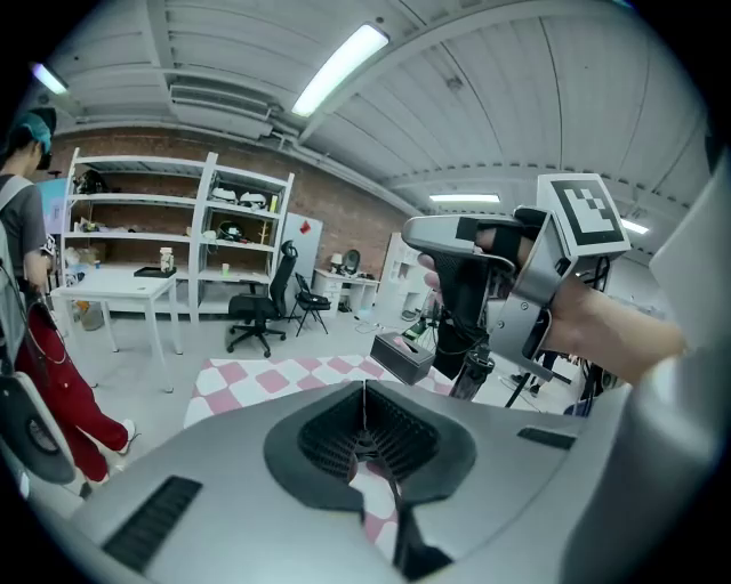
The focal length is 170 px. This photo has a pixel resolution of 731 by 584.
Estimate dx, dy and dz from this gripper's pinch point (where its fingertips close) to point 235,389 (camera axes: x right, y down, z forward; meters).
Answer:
(-0.328, 0.180, 0.233)

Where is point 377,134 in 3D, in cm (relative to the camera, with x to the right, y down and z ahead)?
(18.0, -234.0, 196.7)

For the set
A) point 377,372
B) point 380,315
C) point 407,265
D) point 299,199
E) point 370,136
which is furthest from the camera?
point 407,265

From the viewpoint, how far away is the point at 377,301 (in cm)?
448.0

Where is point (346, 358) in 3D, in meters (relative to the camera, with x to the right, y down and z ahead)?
(-0.067, 0.231, 0.616)

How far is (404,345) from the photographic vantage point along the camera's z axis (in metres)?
0.618

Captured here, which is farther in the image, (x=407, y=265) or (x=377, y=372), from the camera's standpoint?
(x=407, y=265)

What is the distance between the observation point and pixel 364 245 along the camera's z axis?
383.9 cm

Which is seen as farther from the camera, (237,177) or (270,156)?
(270,156)

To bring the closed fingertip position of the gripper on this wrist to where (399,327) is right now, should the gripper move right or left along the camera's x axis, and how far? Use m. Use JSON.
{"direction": "right", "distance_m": 0.690}

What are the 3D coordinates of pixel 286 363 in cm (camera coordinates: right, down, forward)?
(-25.0, 21.5, 50.6)

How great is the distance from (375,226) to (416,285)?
2.121 meters

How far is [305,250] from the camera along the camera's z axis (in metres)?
2.446

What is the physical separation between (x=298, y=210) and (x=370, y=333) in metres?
2.494

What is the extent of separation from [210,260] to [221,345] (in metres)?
1.433

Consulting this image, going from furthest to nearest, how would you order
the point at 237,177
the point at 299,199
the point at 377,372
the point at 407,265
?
the point at 407,265 > the point at 299,199 > the point at 237,177 > the point at 377,372

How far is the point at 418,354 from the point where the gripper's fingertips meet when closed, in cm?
51.1

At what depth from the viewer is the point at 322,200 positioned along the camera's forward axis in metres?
2.962

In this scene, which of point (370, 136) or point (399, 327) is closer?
point (370, 136)

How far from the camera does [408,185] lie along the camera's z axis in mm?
3000

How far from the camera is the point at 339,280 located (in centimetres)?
301.7

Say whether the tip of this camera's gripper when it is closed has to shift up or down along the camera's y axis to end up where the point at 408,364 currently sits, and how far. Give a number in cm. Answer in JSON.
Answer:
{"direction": "down", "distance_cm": 17.3}

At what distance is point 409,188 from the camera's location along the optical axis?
3.521 metres

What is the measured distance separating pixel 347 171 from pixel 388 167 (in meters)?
0.847

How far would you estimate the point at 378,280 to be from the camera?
4401 mm

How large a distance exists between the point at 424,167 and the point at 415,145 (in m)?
0.596

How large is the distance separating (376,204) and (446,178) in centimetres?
168.5
